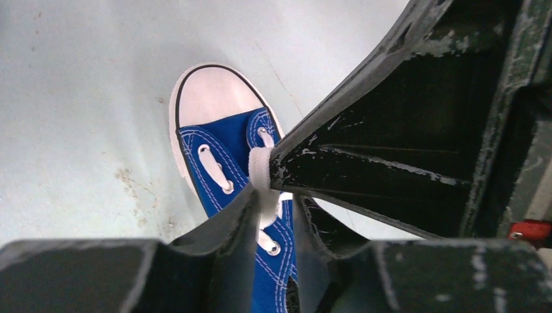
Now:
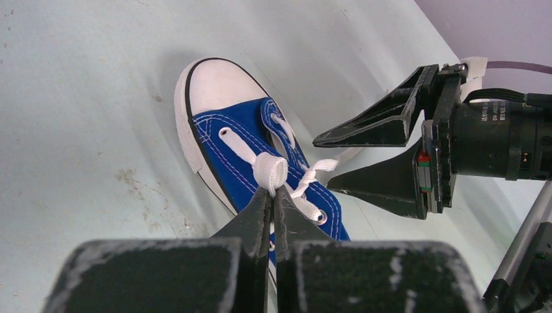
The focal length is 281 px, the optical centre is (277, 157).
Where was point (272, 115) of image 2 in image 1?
[259, 129]
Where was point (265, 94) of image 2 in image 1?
[259, 104]
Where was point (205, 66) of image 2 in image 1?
[197, 76]
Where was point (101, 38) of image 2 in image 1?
[114, 36]
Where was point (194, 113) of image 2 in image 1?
[181, 125]
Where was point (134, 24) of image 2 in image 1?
[146, 19]
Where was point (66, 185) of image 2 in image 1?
[74, 180]
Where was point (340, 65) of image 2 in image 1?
hidden
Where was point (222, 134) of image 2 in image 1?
[201, 151]
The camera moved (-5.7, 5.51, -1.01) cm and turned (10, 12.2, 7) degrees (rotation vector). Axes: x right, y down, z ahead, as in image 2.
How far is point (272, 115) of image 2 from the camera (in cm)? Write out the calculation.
Same point in image 1: (259, 129)
Lens distortion: small
Corrected for the turn = (259, 129) rotated by (-10, -12.2, -7) degrees = (197, 184)
Shift in x = 197 - 272 = -75 px
Pixels from centre = 197 - 277 = -80 px
Depth = (focal length · move right - pixels from centre · move ahead) / shift = (281 · (-5.7) - (-80) · (-1.01)) / (-75) = (-1601.7 - 80.8) / (-75) = -1682.5 / (-75) = 22.4 cm
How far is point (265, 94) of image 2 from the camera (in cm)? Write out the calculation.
Same point in image 1: (259, 104)
Lens distortion: small
Corrected for the turn = (259, 104) rotated by (-10, -12.2, -7) degrees = (194, 159)
Shift in x = 194 - 265 = -71 px
Pixels from centre = 194 - 277 = -83 px
Depth = (focal length · move right - pixels from centre · move ahead) / shift = (281 · (-5.7) - (-83) · (-1.01)) / (-71) = (-1601.7 - 83.83) / (-71) = -1685.53 / (-71) = 23.7 cm
